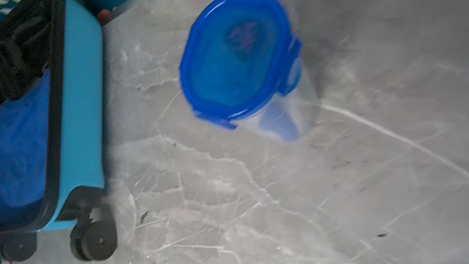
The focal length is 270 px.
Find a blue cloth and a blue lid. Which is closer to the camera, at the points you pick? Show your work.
Blue cloth: at (16, 172), depth ≈ 50.7 cm
Blue lid: at (241, 53), depth ≈ 18.3 cm
Comparison: 18.3 < 50.7
Closer to the camera: blue lid
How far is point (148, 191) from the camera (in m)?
0.416
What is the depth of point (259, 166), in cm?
32.5
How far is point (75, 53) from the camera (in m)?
0.420
